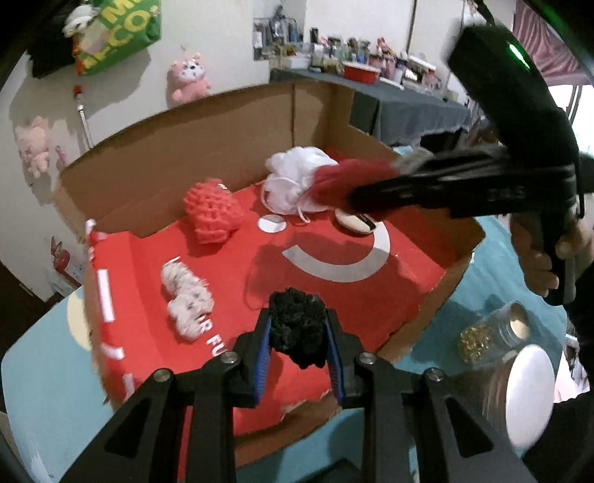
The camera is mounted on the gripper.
What distance is pixel <281, 148> from the camera at?
A) 27.9 cm
B) 51.1 cm
A
What distance is the black fuzzy ball at pixel <297, 323> from the camera at?
A) 10.4 cm
B) 4.8 cm
C) 22.7 cm
D) 49.7 cm
A
What distance is the cardboard box at pixel <208, 149> from the camera at?
A) 224.8 cm
B) 47.3 cm
C) 21.7 cm
D) 103.2 cm
C
